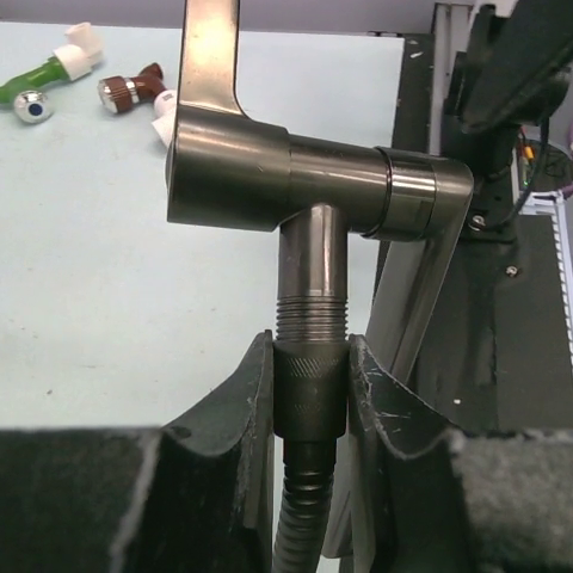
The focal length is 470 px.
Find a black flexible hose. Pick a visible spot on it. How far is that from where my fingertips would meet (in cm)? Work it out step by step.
Where the fingertips would meet: at (318, 345), depth: about 14.9 cm
Black flexible hose: at (308, 484), depth: about 12.3 cm
Ahead = object depth - fingertip depth = 12.3 - 14.9 = -2.6 cm
Right of the fingertips: about -0.2 cm
Down from the fingertips: about 3.3 cm
Total distance = sqrt(ahead^2 + right^2 + down^2) = sqrt((-2.6)^2 + (-0.2)^2 + 3.3^2) = 4.2 cm
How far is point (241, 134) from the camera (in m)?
0.118
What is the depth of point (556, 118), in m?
0.512
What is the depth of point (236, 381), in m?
0.103
